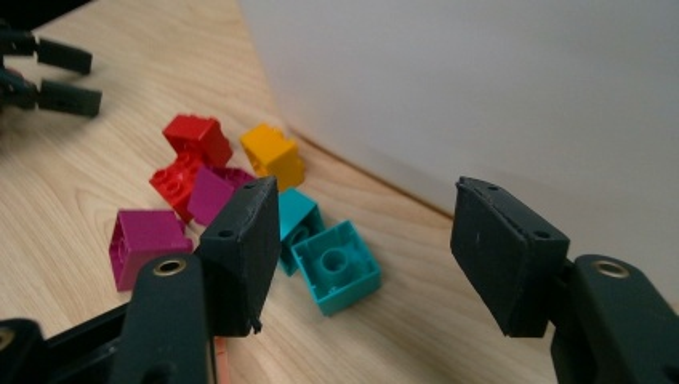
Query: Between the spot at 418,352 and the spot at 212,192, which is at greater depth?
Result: The spot at 212,192
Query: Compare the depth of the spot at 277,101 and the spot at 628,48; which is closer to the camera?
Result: The spot at 628,48
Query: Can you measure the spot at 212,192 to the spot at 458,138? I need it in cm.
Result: About 13.0 cm
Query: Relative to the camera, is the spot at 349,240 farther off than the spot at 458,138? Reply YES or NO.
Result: YES
